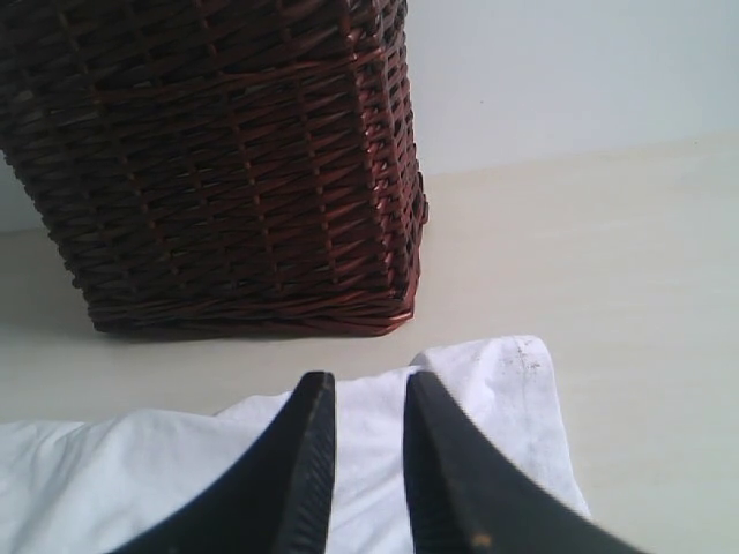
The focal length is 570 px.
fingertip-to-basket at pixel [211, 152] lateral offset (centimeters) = 9.9 left
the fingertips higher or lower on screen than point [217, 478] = higher
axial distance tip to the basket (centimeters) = 27.0
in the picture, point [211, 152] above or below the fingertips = above
